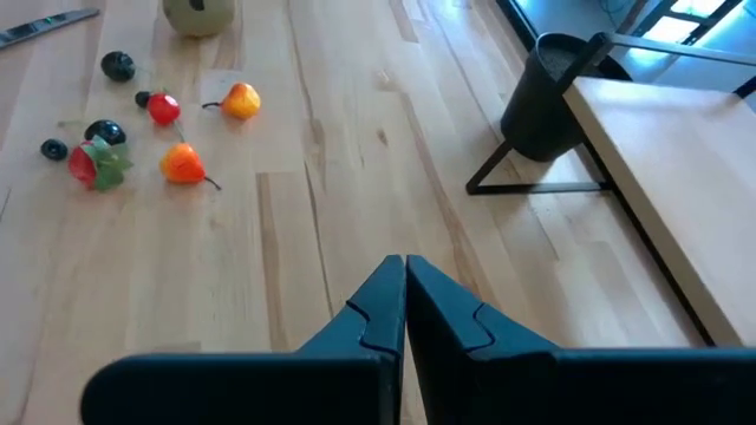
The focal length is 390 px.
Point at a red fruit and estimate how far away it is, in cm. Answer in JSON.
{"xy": [83, 169], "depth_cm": 26.6}
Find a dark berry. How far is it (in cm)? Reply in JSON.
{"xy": [106, 129], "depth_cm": 28.8}
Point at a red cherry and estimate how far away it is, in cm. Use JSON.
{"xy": [163, 108], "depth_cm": 31.6}
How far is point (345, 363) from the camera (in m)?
0.035
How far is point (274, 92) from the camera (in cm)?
38.3
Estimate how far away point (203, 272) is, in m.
0.273
